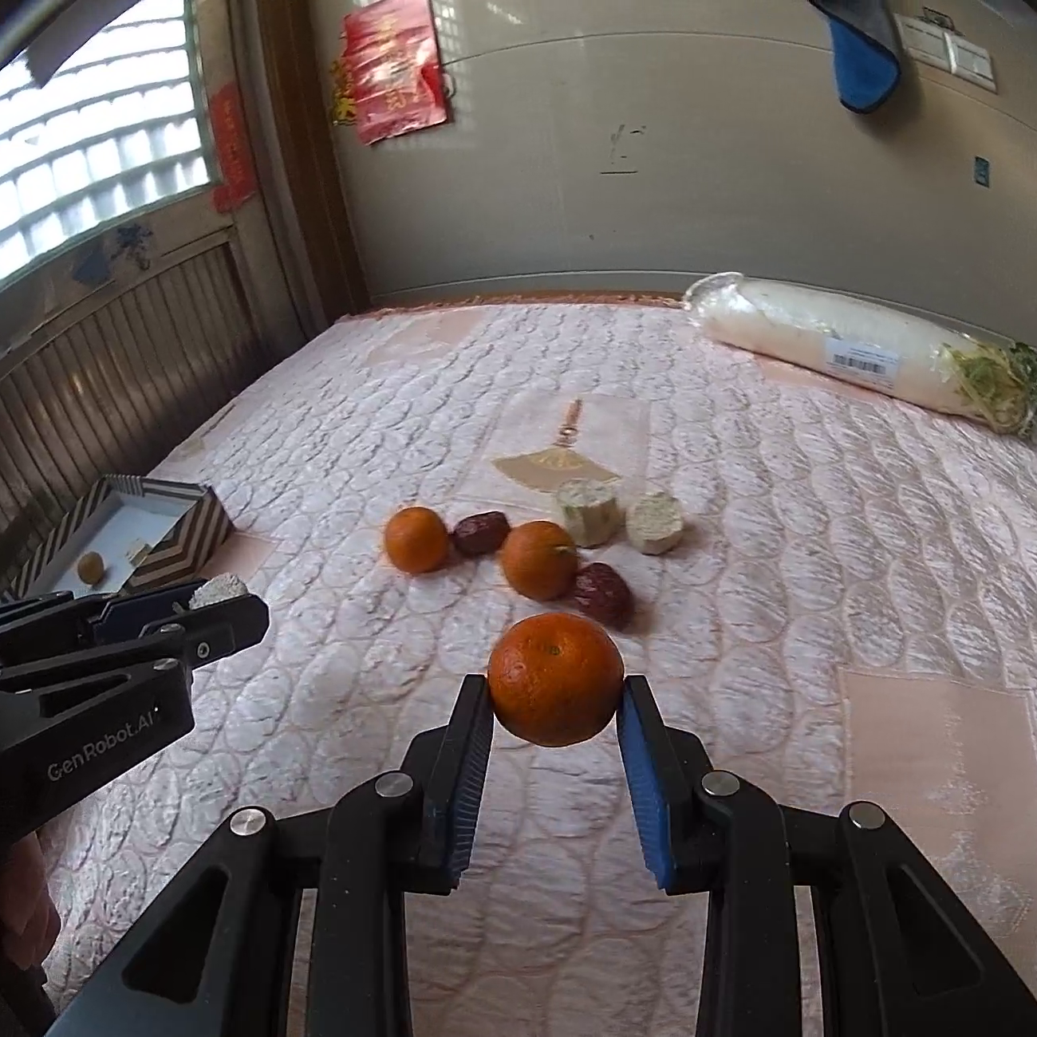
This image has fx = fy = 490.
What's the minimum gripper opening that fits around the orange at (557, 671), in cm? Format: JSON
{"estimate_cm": 3.2}
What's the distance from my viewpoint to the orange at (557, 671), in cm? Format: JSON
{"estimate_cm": 10.9}
